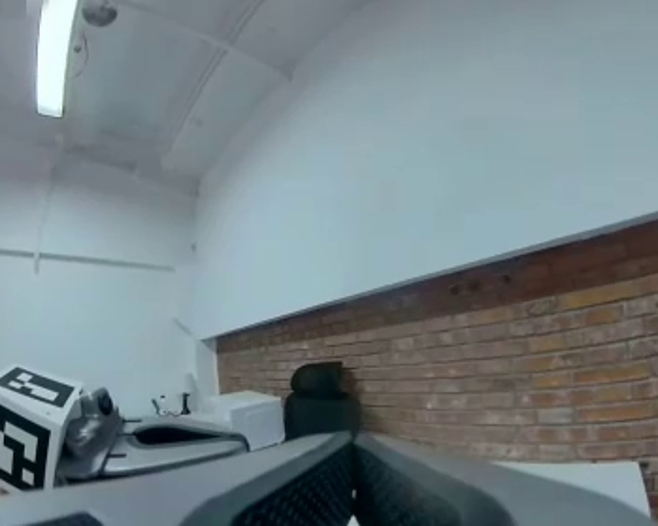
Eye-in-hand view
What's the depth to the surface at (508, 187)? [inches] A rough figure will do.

28 inches

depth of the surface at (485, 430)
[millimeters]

746 millimeters

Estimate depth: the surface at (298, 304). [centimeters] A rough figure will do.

135 centimeters

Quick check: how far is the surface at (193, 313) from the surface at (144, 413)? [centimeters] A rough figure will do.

93 centimeters

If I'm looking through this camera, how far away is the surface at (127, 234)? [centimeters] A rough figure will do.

228 centimeters

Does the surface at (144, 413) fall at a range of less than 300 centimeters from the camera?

Yes

